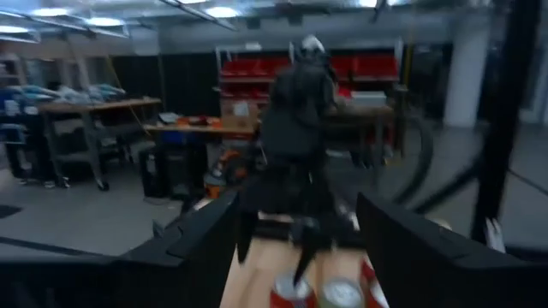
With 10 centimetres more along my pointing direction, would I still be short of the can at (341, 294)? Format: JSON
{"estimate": true}
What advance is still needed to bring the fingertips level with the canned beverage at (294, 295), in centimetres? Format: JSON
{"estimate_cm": 18.3}
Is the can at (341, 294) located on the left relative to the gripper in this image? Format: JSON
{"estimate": false}
